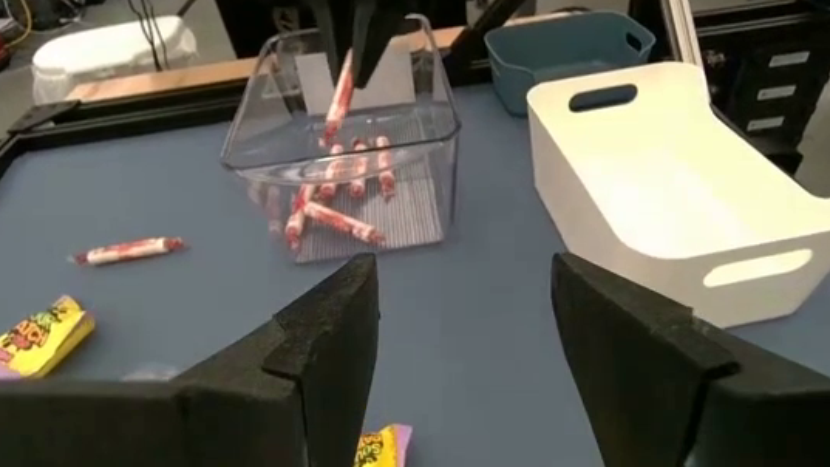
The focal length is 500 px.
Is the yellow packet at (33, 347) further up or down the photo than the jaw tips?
In the photo, the yellow packet at (33, 347) appears further down.
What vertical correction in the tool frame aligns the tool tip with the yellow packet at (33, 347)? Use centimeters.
Shift 14.7 cm down.
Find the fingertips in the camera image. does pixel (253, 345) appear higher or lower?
Pixel (253, 345) is lower in the camera image.
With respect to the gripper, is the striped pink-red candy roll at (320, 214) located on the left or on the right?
Easy: left.
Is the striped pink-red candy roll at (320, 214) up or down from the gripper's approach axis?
Move down.
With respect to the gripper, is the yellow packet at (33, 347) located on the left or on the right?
Easy: left.
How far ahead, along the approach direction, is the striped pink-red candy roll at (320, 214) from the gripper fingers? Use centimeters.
Around 21.9 cm forward.
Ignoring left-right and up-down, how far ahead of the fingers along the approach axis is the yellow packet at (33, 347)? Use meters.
Roughly 0.174 m.
